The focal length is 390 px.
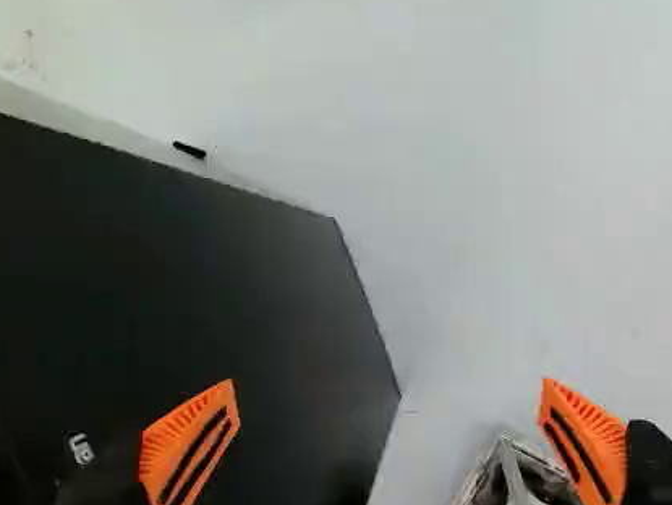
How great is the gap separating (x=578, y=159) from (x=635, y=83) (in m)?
0.183

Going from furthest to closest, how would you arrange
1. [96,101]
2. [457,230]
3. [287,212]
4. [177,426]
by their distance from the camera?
[96,101], [457,230], [287,212], [177,426]

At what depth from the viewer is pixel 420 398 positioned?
0.878 metres

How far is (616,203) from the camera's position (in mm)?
771

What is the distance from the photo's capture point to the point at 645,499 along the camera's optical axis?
9.1 cm

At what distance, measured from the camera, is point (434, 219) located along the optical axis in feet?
2.885

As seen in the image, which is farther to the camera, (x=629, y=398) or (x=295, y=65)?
(x=295, y=65)

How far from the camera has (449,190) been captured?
0.871 meters

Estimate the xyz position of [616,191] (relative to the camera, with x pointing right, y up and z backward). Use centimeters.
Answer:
(59.4, 13.2, -77.1)

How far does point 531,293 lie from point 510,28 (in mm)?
568

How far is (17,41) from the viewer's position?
3.958 feet

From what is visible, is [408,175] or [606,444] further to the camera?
[408,175]

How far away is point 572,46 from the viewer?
806 mm

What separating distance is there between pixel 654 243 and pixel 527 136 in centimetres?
35.6

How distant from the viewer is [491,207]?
84.4 cm

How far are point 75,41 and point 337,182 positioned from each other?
0.791 metres

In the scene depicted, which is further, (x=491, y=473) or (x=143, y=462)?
(x=491, y=473)

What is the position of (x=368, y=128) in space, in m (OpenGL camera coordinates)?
(0.079, 0.280, -0.927)

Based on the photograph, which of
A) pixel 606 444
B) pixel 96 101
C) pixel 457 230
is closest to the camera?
pixel 606 444

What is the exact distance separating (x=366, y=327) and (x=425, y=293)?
166mm

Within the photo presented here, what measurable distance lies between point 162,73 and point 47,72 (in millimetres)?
346

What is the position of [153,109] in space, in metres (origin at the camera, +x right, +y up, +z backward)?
(-0.447, 0.350, -1.086)

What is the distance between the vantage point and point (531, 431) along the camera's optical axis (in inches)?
31.59
